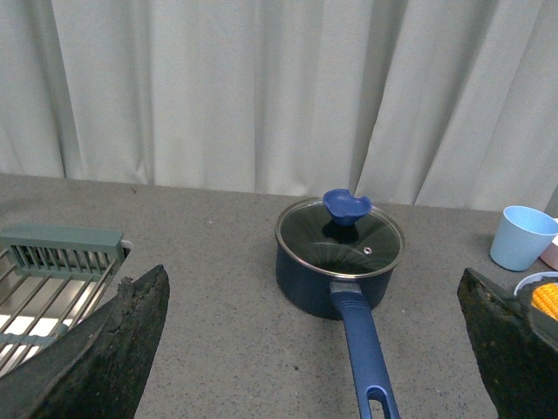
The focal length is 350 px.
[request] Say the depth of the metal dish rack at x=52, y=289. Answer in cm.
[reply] 56.2
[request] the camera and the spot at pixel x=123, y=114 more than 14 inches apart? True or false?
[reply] True
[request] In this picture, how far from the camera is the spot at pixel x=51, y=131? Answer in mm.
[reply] 675
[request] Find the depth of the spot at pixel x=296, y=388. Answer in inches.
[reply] 14.7
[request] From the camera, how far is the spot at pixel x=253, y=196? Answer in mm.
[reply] 699
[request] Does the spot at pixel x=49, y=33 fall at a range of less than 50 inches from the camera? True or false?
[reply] True
